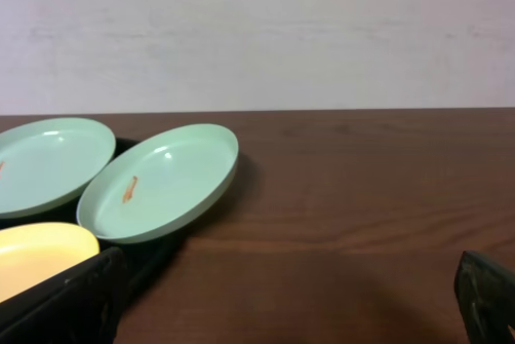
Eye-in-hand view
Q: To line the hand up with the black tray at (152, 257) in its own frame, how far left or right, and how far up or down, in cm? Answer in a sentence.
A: Aligning the claw with the black tray at (152, 257) in gripper coordinates takes 12.3 cm left and 13.5 cm down.
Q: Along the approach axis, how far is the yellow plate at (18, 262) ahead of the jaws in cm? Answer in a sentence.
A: The approach depth from the fingertips to the yellow plate at (18, 262) is about 16.3 cm.
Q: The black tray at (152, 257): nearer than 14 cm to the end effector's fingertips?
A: No
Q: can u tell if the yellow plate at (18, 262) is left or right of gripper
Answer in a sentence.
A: With the gripper as reference, the yellow plate at (18, 262) sits to the left.
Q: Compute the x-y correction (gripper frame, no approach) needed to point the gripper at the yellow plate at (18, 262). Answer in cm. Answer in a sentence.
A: The sideways and vertical offset from the gripper's axis to the yellow plate at (18, 262) is 24.8 cm left and 14.3 cm down.
